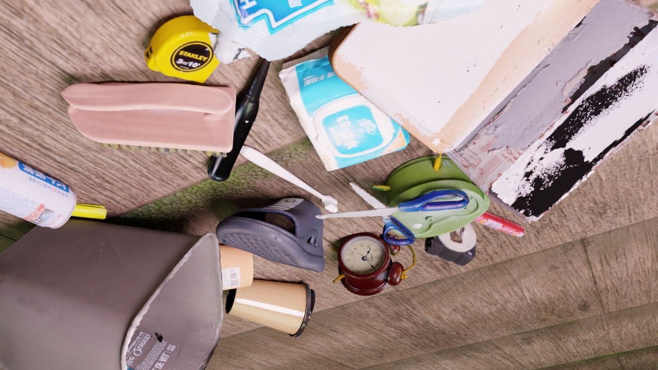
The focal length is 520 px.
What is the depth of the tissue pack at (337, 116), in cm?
48.1
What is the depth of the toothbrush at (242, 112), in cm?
50.2
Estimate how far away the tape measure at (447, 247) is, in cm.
72.8
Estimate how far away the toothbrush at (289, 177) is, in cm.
62.0
